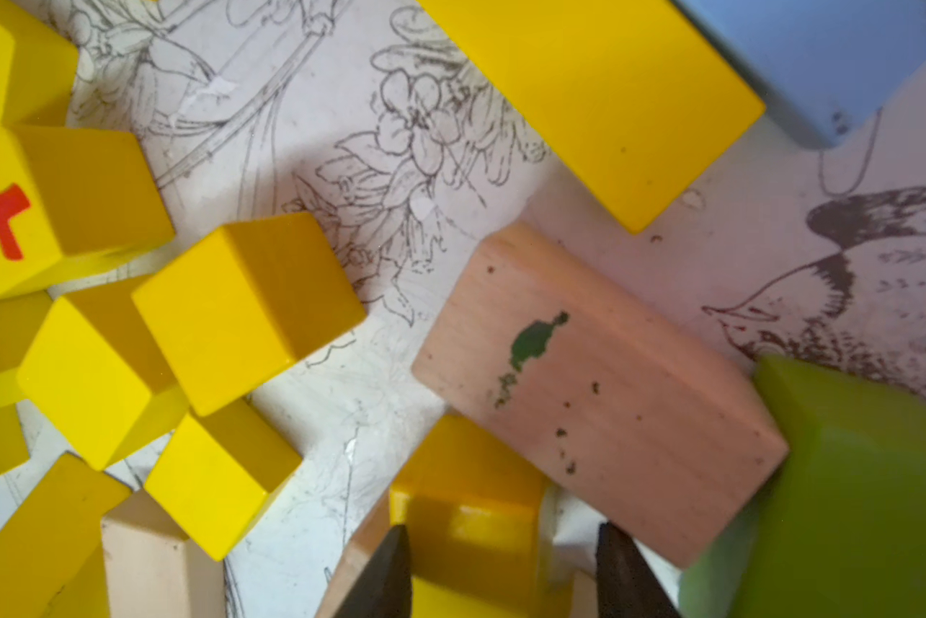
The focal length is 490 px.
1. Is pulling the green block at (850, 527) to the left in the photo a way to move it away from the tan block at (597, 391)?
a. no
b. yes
a
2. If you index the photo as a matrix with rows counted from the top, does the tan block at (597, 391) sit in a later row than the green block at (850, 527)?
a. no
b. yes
a
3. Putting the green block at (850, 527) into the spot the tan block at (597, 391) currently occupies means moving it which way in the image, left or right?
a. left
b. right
a
